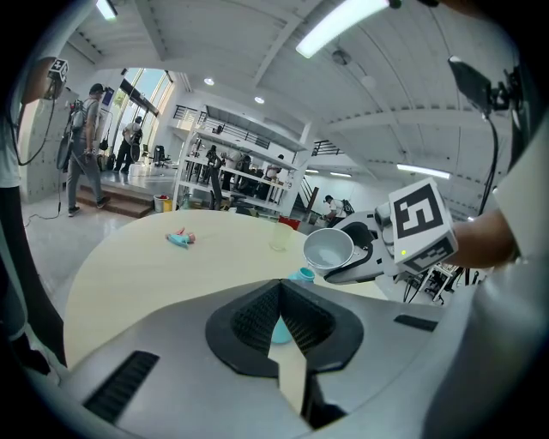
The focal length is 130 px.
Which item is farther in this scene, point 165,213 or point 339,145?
point 339,145

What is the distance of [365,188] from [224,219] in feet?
18.234

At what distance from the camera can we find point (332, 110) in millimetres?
2068

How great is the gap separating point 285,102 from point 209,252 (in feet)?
10.085

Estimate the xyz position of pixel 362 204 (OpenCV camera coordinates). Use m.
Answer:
(3.368, -0.546, 4.595)

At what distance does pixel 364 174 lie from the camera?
179.74 inches

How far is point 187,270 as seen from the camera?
260 mm

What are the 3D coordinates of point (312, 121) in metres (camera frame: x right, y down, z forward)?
(0.783, -2.166, 2.441)

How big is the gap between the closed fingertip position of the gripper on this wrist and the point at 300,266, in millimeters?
384

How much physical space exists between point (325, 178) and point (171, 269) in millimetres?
6669

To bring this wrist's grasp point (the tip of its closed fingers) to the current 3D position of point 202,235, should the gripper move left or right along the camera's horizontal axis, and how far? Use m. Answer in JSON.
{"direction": "left", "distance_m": 0.281}

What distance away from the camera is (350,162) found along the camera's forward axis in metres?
4.317

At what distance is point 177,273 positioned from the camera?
0.240 meters

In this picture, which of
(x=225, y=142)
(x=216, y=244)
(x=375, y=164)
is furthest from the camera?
(x=375, y=164)

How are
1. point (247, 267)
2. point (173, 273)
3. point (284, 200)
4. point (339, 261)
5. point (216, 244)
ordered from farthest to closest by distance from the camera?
point (284, 200), point (216, 244), point (247, 267), point (173, 273), point (339, 261)

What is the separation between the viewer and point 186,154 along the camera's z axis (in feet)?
5.029

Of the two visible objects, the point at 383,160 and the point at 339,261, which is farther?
the point at 383,160

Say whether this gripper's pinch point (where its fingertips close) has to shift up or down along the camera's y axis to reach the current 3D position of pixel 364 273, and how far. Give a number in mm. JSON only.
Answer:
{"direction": "down", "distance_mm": 22}

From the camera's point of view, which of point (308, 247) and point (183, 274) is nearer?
point (308, 247)

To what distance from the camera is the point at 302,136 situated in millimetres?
2662

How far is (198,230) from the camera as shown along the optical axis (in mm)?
450

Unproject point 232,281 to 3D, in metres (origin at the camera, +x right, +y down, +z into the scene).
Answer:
(-0.109, 0.156, 0.289)

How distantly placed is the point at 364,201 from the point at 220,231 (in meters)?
5.505

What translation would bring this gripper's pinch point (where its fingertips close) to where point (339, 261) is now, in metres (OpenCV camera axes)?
(0.095, 0.018, 0.088)

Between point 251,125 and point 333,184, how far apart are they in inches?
191.86

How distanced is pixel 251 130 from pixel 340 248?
2.631 meters

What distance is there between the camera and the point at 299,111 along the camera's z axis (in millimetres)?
2286
